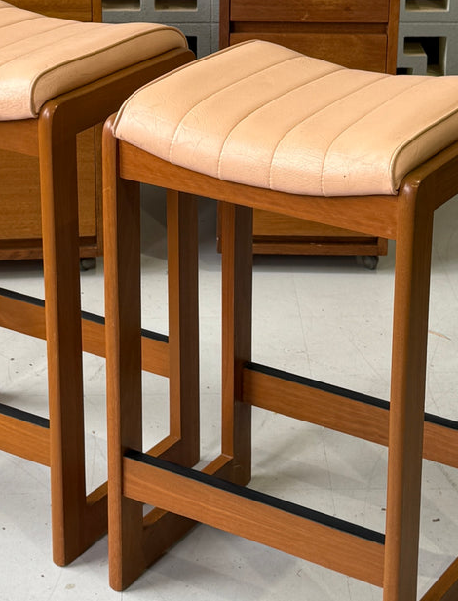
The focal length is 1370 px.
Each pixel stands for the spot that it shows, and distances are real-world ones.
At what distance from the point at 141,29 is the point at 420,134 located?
1.68 feet

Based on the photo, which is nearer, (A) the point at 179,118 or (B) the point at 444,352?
(A) the point at 179,118

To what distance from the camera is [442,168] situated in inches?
58.7

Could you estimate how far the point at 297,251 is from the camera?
2.74 metres

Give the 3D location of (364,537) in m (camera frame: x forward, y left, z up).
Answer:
(1.65, -0.16, -0.28)

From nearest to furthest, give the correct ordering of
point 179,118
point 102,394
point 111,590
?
point 179,118 < point 111,590 < point 102,394

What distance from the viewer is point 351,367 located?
2397 mm

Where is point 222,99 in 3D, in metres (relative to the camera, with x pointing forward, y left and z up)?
(1.61, 0.01, 0.24)

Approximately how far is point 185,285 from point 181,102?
0.38 m

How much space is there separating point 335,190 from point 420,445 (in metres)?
0.32

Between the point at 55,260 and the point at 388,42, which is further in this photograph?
the point at 388,42

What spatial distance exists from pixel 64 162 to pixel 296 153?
35 cm

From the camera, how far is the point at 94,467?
6.90 ft

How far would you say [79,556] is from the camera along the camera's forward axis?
1.93 m

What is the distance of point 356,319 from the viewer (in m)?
2.57

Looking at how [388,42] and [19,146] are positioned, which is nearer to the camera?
[19,146]

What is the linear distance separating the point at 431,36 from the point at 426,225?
1874 millimetres

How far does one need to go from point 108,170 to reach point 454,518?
76 centimetres

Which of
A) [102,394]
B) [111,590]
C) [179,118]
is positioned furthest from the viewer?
[102,394]

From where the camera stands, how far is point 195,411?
203 centimetres

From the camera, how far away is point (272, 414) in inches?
89.8

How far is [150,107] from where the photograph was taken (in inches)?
62.7

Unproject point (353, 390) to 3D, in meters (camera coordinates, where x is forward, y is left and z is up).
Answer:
(2.16, -0.19, -0.14)
